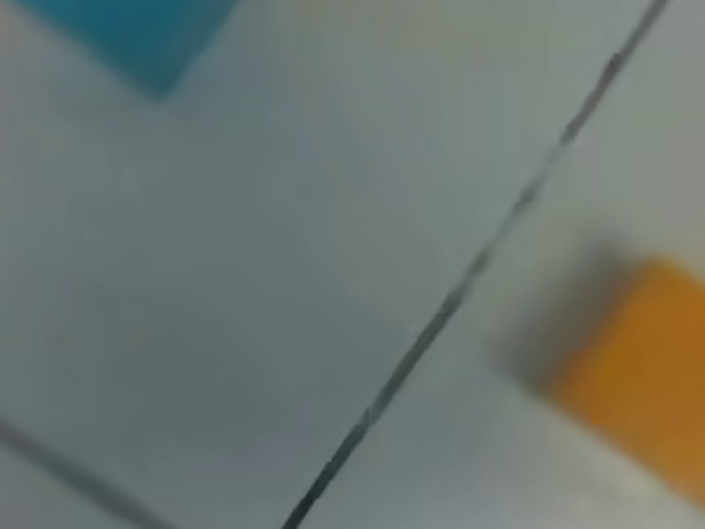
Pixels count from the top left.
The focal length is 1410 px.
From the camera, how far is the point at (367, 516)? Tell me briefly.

Around 13.3 in.

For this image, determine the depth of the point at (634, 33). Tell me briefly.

About 13.5 in.

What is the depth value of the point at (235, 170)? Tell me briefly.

Depth: 13.6 in.

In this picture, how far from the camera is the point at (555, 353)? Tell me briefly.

About 13.3 in.

